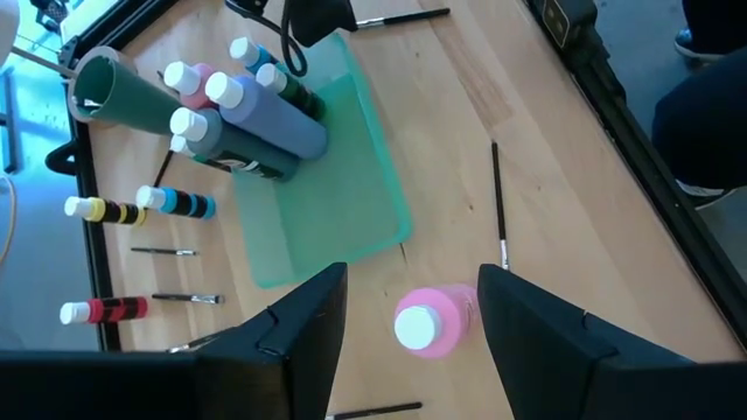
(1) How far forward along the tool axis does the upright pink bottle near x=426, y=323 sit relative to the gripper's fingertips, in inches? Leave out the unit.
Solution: 4.2
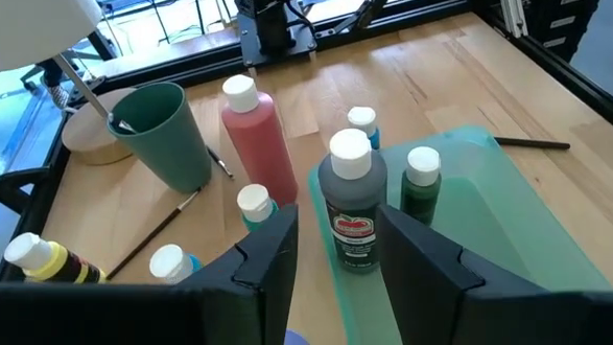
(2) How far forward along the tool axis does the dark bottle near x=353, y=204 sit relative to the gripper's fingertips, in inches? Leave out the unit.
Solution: 4.5
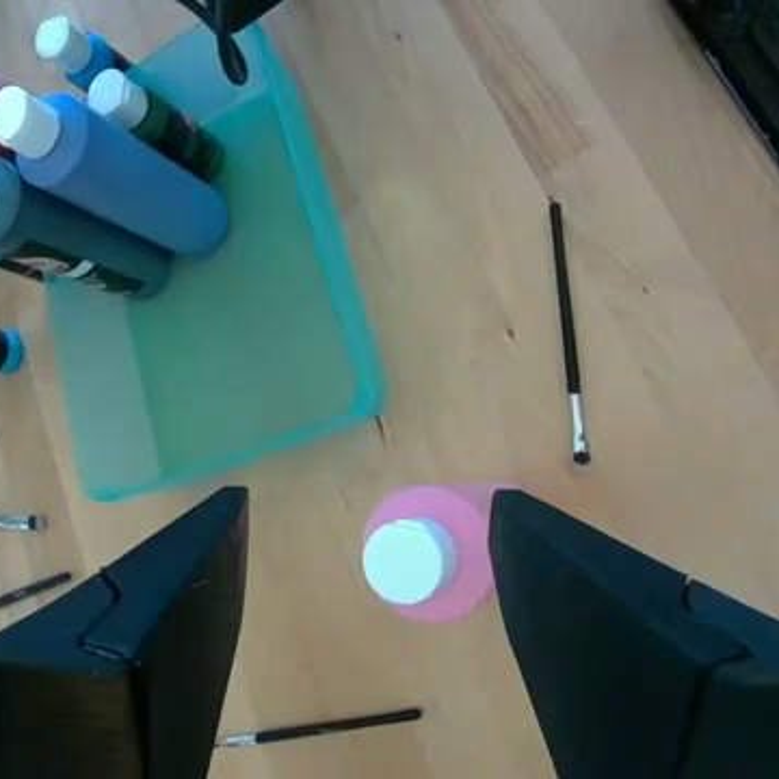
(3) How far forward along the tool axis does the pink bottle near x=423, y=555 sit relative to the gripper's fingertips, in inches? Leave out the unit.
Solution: 3.9
